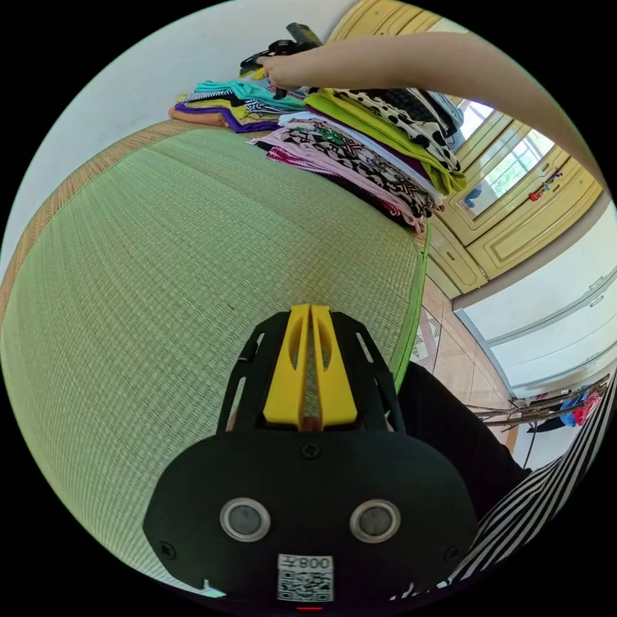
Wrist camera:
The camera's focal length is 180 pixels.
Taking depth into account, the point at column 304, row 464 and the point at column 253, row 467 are 0.016 metres apart.
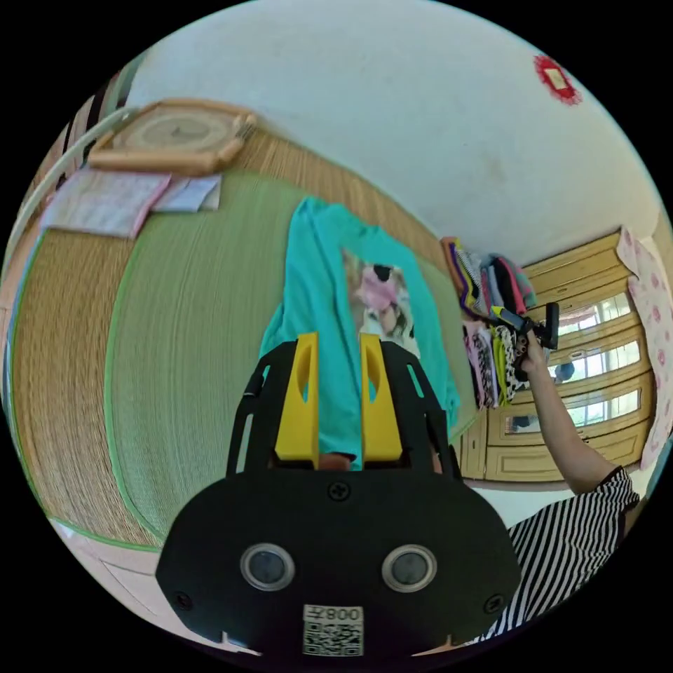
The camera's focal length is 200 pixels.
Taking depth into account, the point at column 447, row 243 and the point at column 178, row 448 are 1.515 metres apart.
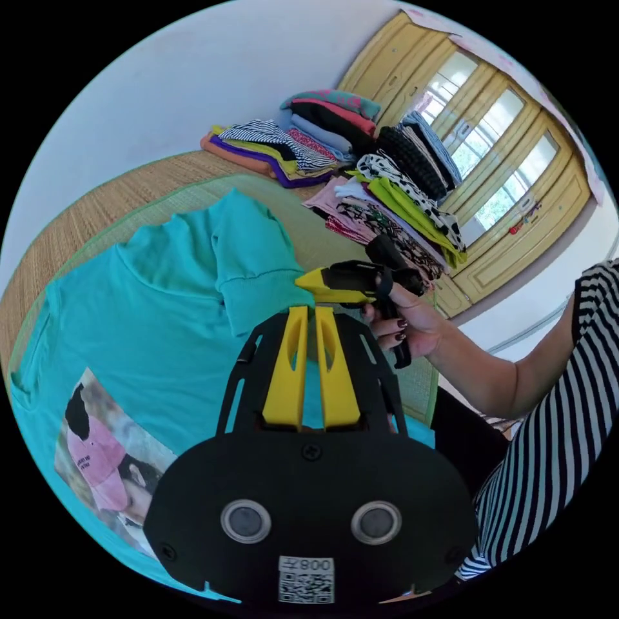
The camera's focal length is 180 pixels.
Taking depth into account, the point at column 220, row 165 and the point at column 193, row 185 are 0.202 metres apart.
